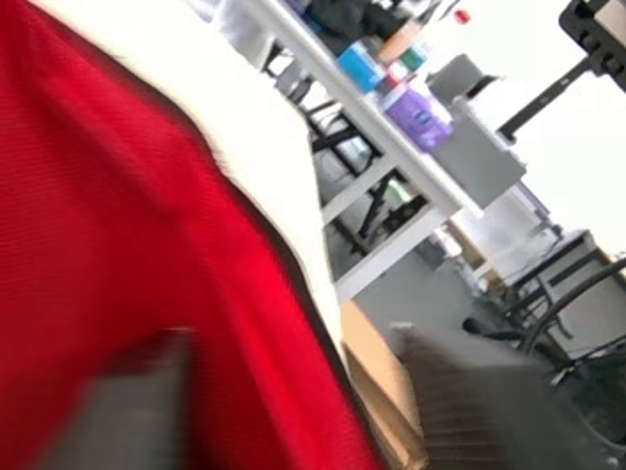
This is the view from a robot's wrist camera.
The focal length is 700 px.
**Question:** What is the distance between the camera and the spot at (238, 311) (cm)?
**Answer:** 8.9 centimeters

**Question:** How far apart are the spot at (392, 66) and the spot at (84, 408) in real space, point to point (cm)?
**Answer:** 112.2 centimeters

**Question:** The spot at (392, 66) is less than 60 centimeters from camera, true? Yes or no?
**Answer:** No

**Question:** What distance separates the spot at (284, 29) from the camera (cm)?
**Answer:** 107.2 centimeters

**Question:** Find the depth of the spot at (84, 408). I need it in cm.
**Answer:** 6.9 centimeters

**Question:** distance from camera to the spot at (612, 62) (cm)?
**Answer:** 20.1 centimeters

